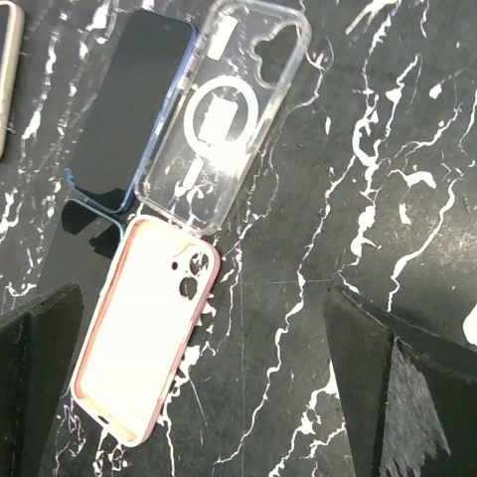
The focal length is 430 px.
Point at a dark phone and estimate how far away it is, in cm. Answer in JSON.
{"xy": [136, 96], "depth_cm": 31.8}
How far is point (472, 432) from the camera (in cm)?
6.2
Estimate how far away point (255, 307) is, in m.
0.269
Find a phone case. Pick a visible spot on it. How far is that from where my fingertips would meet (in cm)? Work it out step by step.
Where the fingertips would meet: at (200, 294), depth ≈ 14.9 cm
Phone case: at (165, 265), depth ≈ 29.8 cm
Ahead = object depth - fingertip depth = 29.8 - 14.9 = 14.9 cm
Right of the fingertips ≈ -3.2 cm
Down from the fingertips ≈ -0.2 cm
Distance = √(ahead² + right² + down²) = √(14.9² + (-3.2)² + (-0.2)²) = 15.2 cm
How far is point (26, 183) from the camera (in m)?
0.380
